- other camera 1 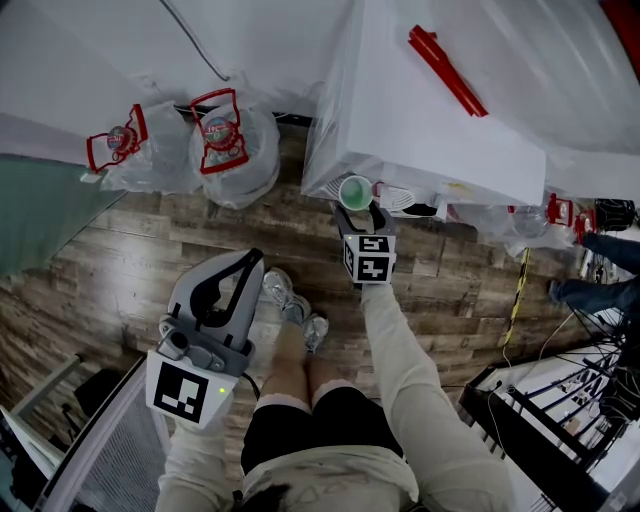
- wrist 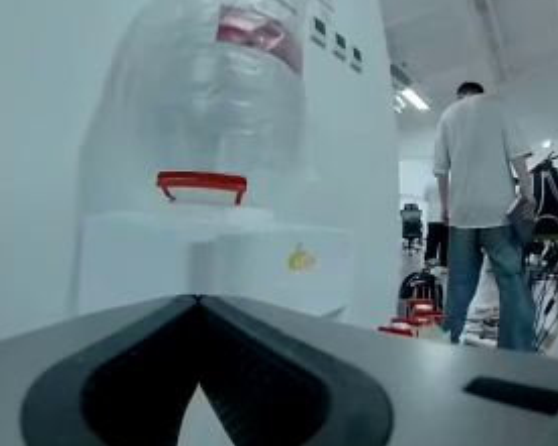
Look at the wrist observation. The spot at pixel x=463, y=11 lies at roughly 3.44 m from the camera.
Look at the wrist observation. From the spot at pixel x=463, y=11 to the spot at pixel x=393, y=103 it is 3.55 m.
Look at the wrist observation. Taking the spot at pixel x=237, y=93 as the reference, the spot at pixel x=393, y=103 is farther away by 1.21 m.
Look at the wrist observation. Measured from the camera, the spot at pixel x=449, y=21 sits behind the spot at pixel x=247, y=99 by 3.32 m.
